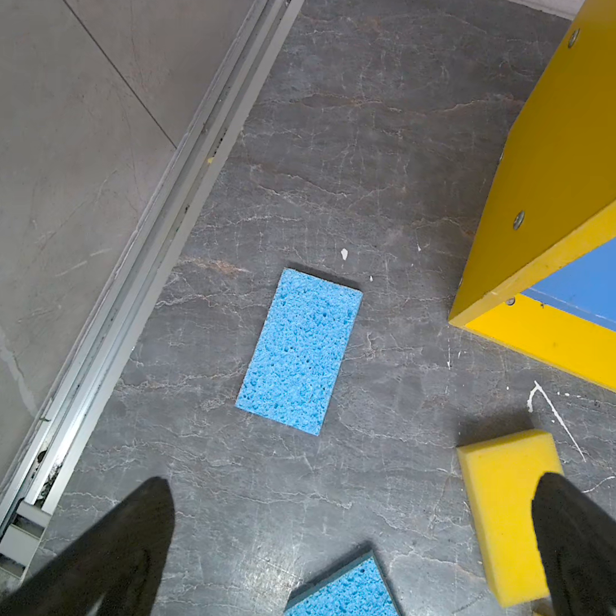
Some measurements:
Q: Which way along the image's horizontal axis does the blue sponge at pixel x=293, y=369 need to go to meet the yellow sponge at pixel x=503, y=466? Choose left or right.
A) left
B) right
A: B
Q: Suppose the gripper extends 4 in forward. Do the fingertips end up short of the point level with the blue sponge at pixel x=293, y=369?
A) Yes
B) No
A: A
